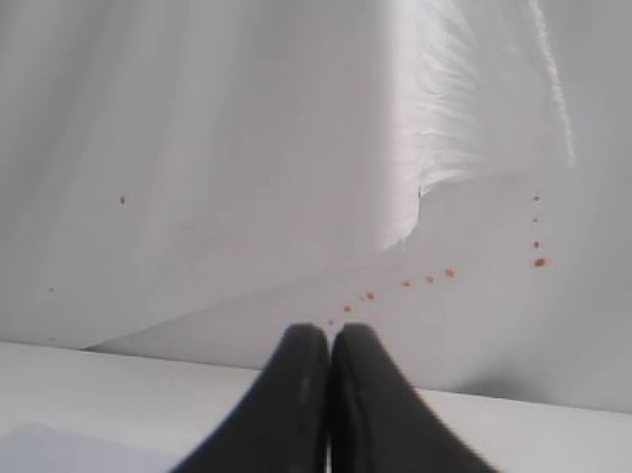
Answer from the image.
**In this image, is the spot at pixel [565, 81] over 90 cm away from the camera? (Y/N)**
N

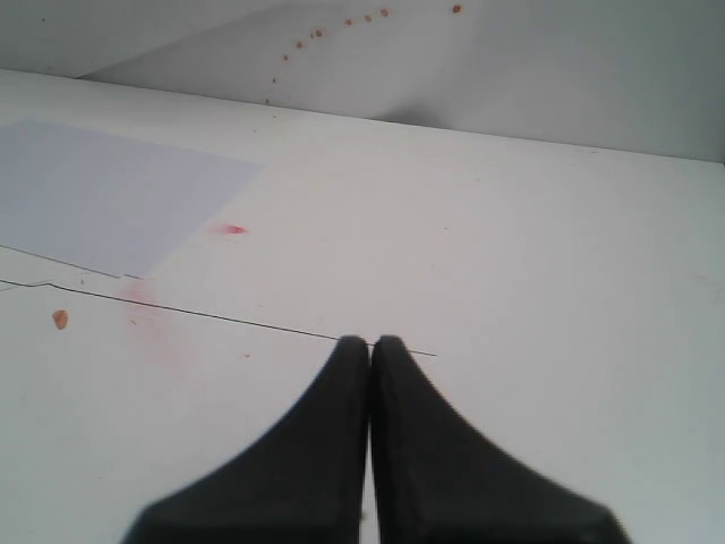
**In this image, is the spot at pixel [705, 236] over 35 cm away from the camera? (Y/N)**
Y

